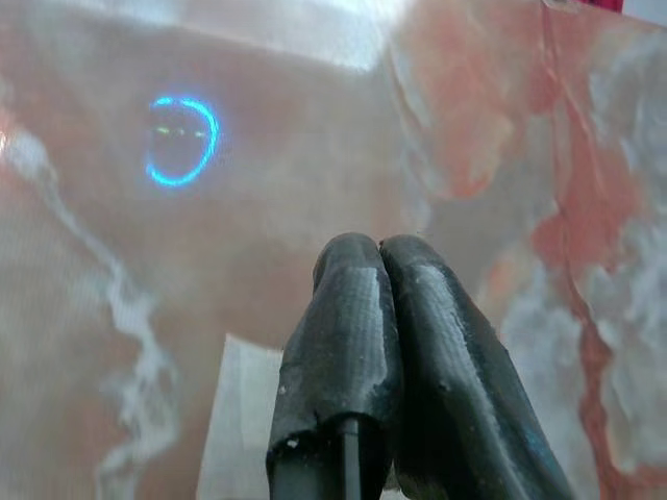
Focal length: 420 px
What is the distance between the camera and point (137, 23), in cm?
14.7 cm, roughly.
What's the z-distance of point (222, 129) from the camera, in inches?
Looks like 6.0 in.
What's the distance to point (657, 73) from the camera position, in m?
Depth: 0.199 m.
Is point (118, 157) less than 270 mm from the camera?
Yep.
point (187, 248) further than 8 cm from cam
Yep.
